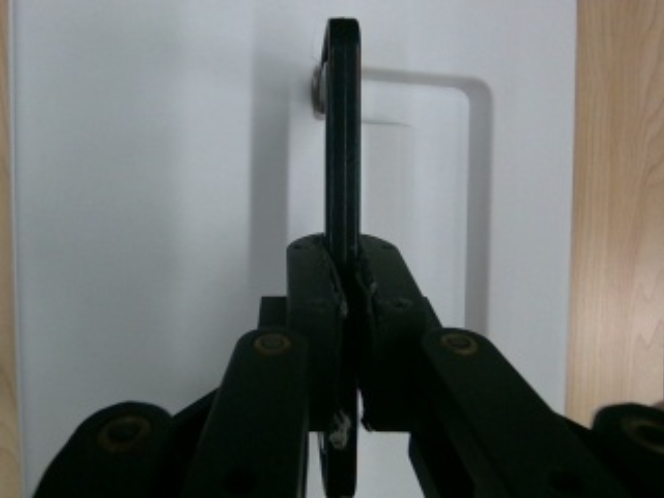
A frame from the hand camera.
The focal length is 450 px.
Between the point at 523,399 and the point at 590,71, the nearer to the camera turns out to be the point at 523,399.
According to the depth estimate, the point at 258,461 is 0.051 meters from the camera.
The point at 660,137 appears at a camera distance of 0.360 meters.
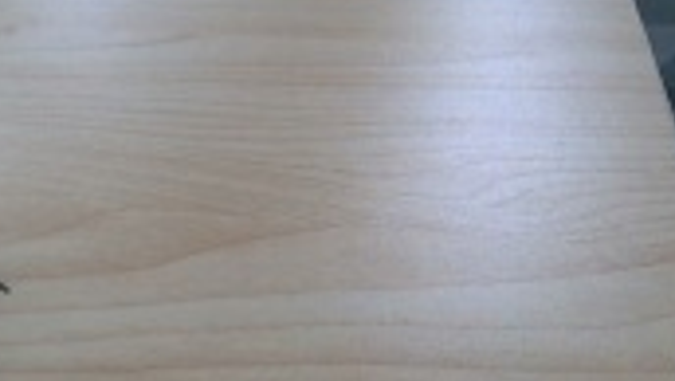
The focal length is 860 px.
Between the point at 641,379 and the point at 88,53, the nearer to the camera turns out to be the point at 641,379.
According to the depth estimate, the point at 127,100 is 0.256 meters from the camera.
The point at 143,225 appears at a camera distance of 0.208 meters.
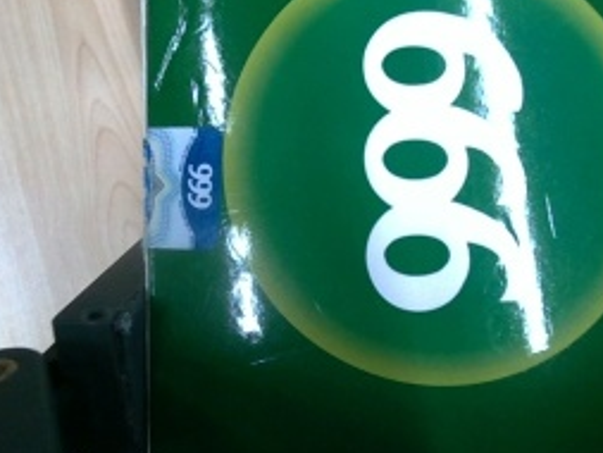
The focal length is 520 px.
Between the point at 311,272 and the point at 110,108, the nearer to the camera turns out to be the point at 311,272.
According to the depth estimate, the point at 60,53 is 0.286 meters from the camera.
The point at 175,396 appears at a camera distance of 0.063 meters.
